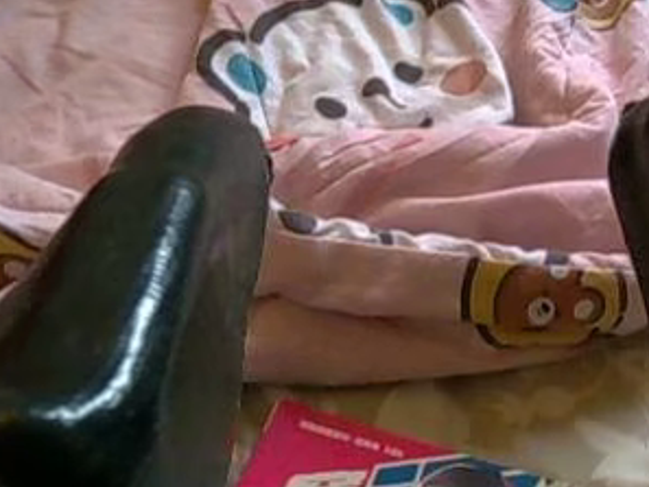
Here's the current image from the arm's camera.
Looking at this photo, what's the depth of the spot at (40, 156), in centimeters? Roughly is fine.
51cm.
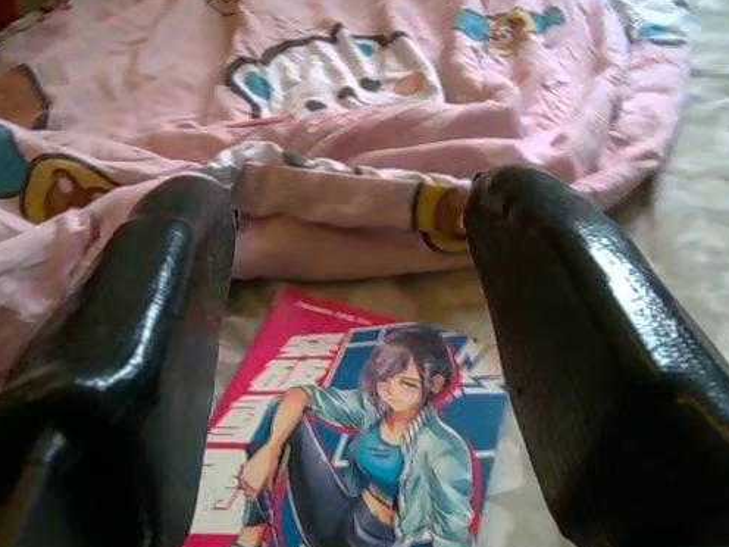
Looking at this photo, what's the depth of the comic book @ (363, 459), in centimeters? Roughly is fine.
30cm.
